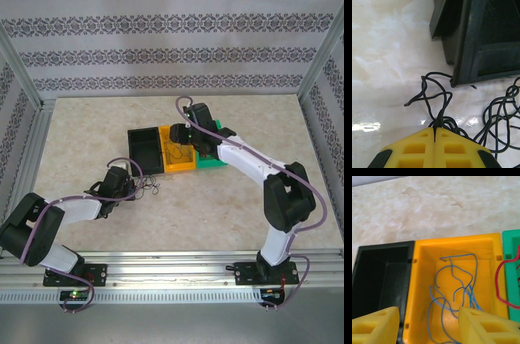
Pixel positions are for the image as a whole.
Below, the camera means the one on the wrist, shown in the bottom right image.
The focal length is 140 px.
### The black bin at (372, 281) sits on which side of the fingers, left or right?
Left

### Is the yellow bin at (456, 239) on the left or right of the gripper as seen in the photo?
Right

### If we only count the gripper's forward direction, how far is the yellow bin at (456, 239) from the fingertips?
0.118 metres

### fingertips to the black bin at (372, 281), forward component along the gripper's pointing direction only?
0.162 metres

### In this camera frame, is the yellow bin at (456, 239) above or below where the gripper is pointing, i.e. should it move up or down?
Up

